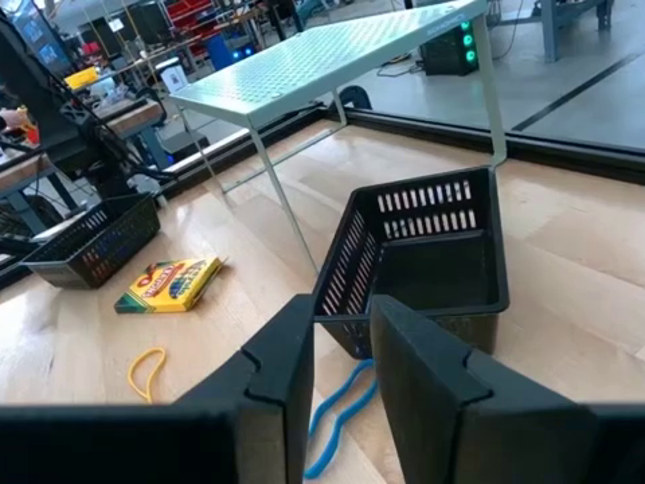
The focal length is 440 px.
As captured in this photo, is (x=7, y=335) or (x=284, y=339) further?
(x=7, y=335)

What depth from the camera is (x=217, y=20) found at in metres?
3.623

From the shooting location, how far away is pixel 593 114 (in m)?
2.232

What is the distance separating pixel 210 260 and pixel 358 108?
0.396 meters

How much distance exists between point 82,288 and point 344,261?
37.8 cm

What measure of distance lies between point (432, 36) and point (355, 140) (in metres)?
0.280

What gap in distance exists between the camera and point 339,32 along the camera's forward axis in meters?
0.467

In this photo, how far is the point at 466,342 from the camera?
24.4cm

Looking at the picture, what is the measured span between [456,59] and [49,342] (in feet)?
11.620

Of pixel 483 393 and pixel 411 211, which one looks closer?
pixel 483 393

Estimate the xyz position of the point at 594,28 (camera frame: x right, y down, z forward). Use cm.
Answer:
(200.3, -157.0, 325.9)

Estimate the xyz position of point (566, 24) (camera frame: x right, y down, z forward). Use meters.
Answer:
(1.775, -1.583, 3.216)

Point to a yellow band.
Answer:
[147, 373]

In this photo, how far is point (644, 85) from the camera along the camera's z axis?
7.545 feet

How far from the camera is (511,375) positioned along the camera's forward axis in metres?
0.068

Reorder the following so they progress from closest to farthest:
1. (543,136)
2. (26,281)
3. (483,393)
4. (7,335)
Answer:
(483,393) < (543,136) < (7,335) < (26,281)

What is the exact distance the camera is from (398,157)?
1.742 feet

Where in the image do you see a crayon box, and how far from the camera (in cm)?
(169,281), 44.4 cm

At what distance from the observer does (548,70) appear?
2.910 m

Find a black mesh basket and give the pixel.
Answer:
[423, 258]
